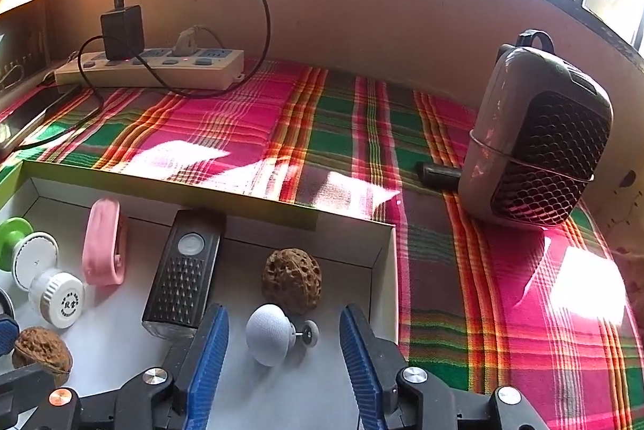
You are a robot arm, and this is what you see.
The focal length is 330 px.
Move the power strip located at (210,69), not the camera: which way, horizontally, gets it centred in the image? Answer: right
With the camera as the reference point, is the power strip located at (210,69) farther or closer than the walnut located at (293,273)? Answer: farther
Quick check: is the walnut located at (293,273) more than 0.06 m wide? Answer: no
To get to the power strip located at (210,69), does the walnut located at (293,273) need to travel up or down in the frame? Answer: up
